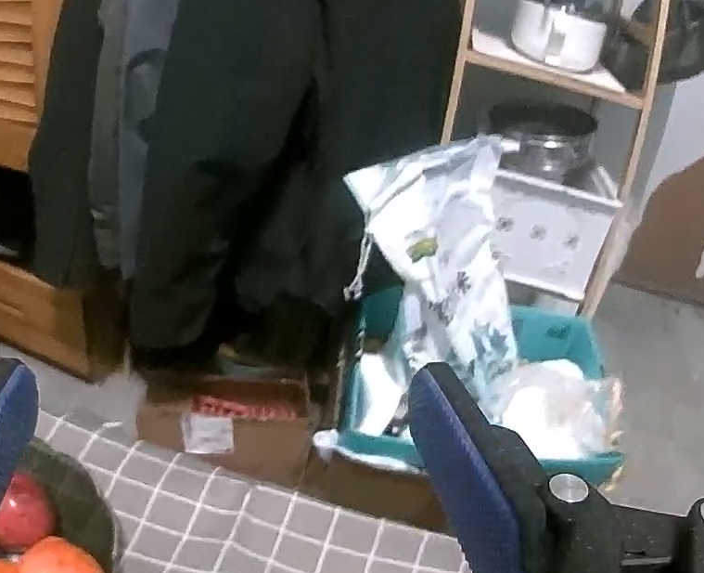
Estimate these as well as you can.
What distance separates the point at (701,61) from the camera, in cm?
73.0 centimetres.
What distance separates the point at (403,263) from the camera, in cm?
61.2 centimetres.
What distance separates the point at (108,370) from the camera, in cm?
102.2 centimetres.
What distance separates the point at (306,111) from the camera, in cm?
63.5 centimetres.
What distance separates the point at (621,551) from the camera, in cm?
7.1 centimetres.
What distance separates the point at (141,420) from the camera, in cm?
80.9 centimetres.
